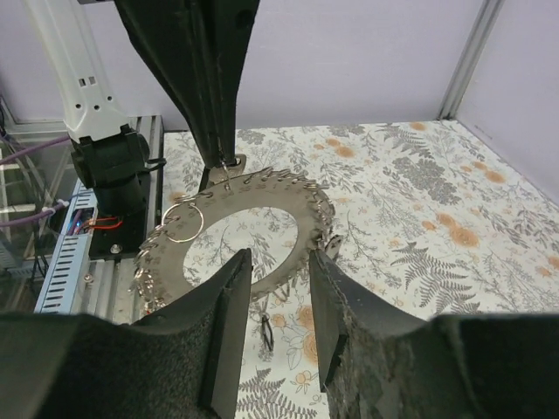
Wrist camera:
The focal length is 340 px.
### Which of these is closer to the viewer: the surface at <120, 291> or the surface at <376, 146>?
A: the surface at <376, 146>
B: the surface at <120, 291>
B: the surface at <120, 291>

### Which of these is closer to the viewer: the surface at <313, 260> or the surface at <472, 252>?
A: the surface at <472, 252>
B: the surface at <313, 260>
B: the surface at <313, 260>

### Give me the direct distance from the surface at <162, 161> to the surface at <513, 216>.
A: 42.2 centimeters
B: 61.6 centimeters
B: 61.6 centimeters

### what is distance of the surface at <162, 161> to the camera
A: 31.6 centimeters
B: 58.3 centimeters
B: 58.3 centimeters

